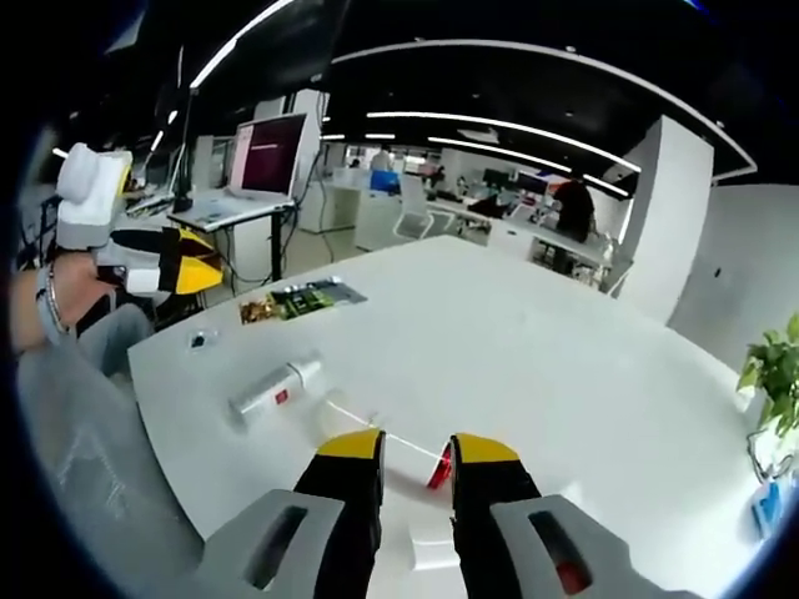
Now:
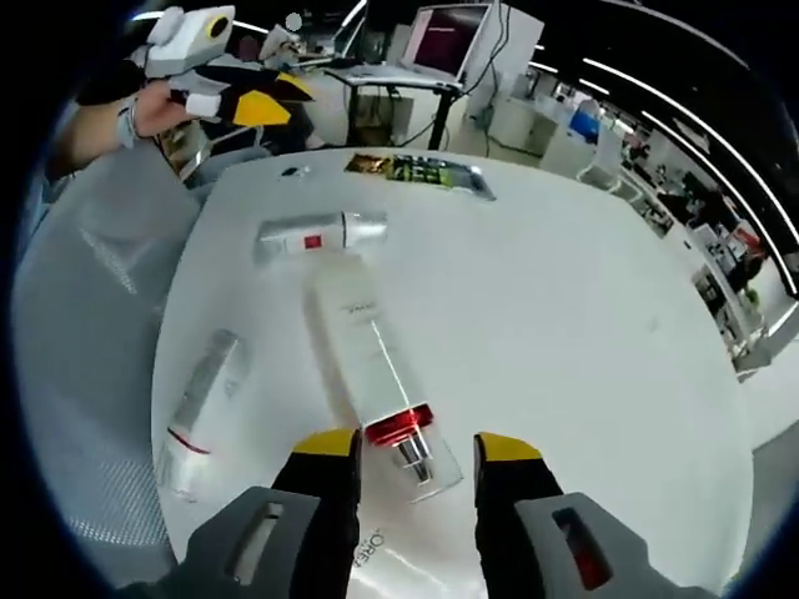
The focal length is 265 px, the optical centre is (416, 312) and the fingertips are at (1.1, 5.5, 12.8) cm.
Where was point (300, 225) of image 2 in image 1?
[266, 387]
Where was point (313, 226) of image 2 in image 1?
[276, 384]
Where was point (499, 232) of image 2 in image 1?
[390, 322]
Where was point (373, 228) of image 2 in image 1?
[315, 366]
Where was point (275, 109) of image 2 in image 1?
[208, 272]
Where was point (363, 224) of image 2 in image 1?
[307, 365]
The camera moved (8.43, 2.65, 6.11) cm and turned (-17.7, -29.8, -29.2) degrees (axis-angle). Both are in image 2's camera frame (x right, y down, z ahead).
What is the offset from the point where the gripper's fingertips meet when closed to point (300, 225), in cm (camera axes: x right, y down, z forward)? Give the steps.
In image 1: (266, 387)
Lens distortion: too large to triangulate
Depth ≈ 21.0 cm
Right of the camera ≈ -10.3 cm
Down from the camera ≈ -7.8 cm
From the fingertips = (right, down, depth) − fingertips = (-10.3, -7.8, 21.0) − (1.1, 5.5, 12.8) = (-11.4, -13.3, 8.2) cm
Between the fingers? no
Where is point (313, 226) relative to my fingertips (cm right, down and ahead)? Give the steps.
In image 1: (276, 384)
Lens distortion: too large to triangulate
Depth ≈ 21.2 cm
Right of the camera ≈ -9.0 cm
Down from the camera ≈ -7.6 cm
From the fingertips = (right, down, depth) − fingertips = (-9.0, -7.6, 21.2) − (1.1, 5.5, 12.8) = (-10.1, -13.1, 8.4) cm
Between the fingers? no
